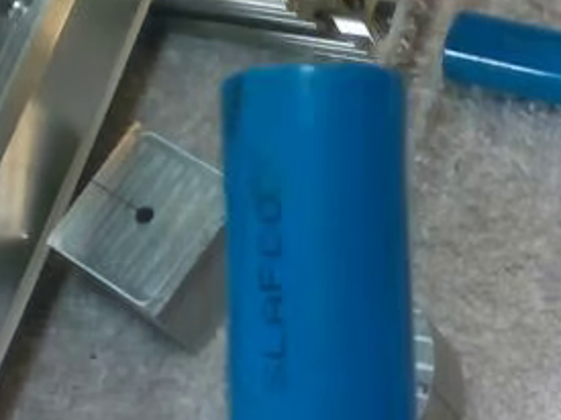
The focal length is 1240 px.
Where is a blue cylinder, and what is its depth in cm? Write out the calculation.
Pixel: (323, 410)
Edges: (228, 362), (410, 355)
Size in pixels = √((410 − 228)² + (362 − 355)²) = 182 px
Physical size ≈ 1.4 cm
Distance = focal length × physical size / size in pixels = 1240 × 1.4 / 182 = 9.5 cm
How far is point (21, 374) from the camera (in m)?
0.335
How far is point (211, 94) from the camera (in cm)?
35.1
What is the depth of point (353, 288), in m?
0.097
